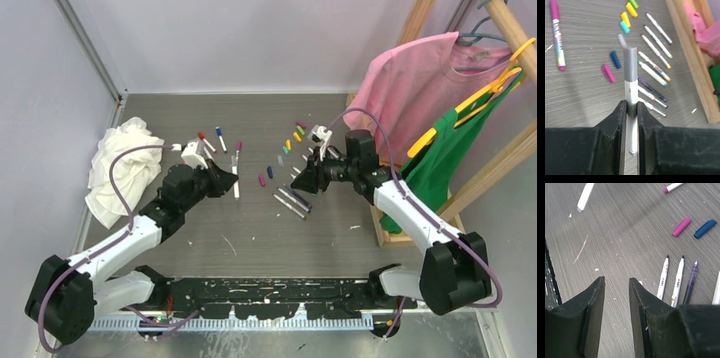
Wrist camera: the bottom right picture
### How far are you from the blue cap @ (705, 228)? Measure from the fingertips. Give it in cm. Just the number.
21.8

### How far across, left or right, is the pink cap @ (682, 227) from the jaws in cm? Just the number. Positive means right.
12.0

### Forward distance along the tool axis, fingertips to the pink cap @ (682, 227) in cm? Just the number.
16.0

